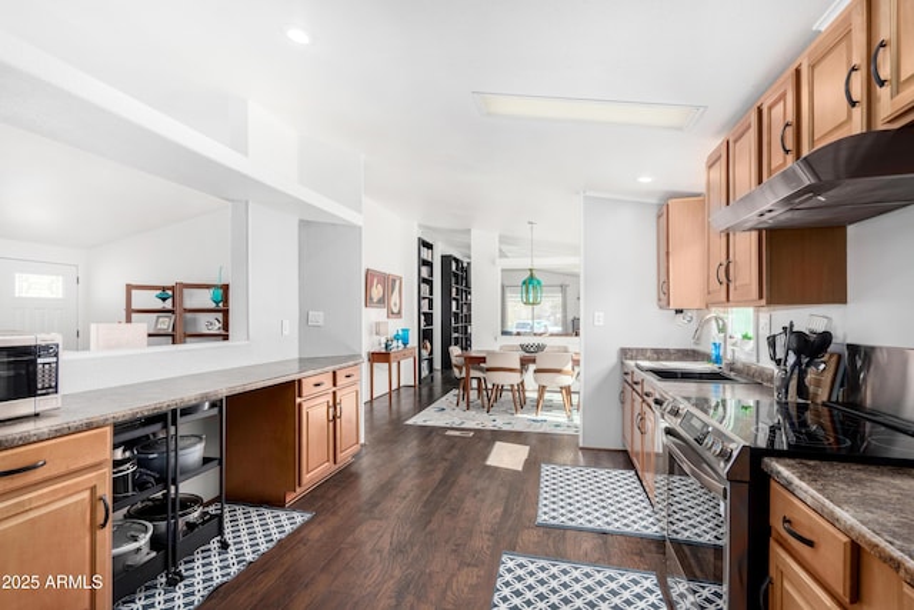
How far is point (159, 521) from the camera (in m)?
2.383
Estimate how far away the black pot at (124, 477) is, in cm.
200.6
